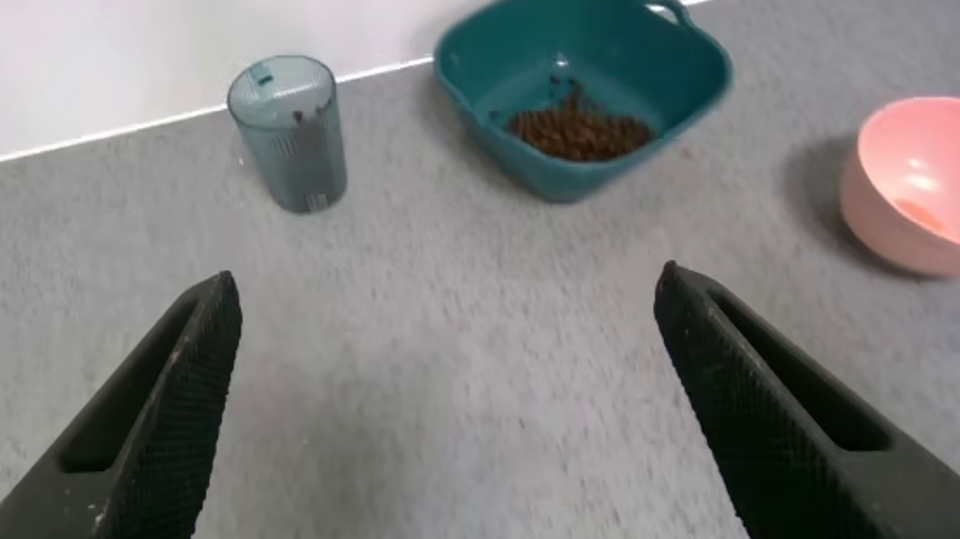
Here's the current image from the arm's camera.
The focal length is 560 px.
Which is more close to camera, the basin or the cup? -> The cup.
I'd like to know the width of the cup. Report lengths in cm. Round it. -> roughly 8 cm
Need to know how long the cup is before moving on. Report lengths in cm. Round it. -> It comes to about 13 cm.
